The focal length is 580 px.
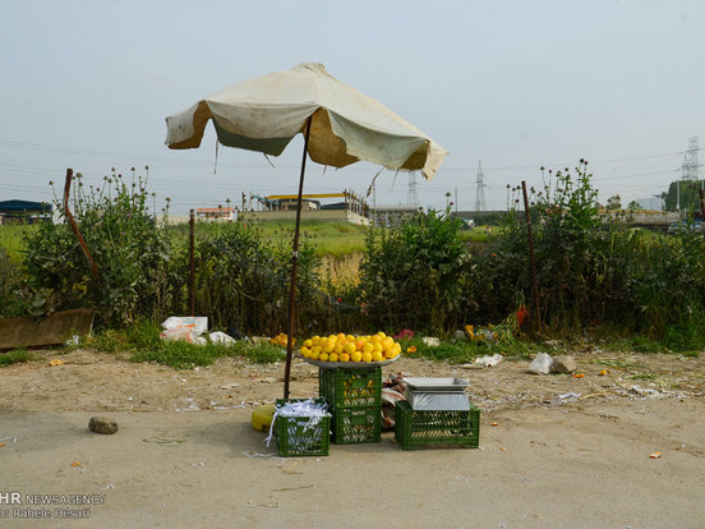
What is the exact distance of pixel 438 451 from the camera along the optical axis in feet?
14.8

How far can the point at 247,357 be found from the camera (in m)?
7.78

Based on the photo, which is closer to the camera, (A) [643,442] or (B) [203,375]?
(A) [643,442]

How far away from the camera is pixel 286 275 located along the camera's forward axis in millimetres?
8900

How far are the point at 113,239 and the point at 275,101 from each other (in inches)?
200

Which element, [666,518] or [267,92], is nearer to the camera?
[666,518]

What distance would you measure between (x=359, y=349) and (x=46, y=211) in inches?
248

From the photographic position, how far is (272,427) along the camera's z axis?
15.1 ft

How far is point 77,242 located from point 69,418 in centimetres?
388

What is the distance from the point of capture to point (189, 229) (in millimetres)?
9062

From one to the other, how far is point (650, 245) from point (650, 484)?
20.7 feet

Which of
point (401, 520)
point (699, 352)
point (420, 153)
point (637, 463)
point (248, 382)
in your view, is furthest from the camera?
point (699, 352)

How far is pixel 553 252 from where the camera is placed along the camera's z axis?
29.1ft

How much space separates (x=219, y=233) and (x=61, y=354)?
10.0 feet

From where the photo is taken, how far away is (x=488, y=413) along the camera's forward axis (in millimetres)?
5606

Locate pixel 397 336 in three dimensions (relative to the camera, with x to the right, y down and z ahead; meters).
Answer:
(0.69, 1.10, 8.81)

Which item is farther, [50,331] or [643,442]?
[50,331]

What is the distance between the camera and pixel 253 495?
3.57 meters

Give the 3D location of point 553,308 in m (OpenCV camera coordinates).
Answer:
(3.14, 0.69, 8.99)

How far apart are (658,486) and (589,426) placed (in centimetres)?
136

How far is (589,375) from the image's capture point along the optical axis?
7.00 metres

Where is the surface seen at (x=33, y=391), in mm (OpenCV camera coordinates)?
(-3363, 1341, 6136)

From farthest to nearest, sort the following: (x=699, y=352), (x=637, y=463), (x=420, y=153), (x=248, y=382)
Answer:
(x=699, y=352) > (x=248, y=382) > (x=420, y=153) > (x=637, y=463)
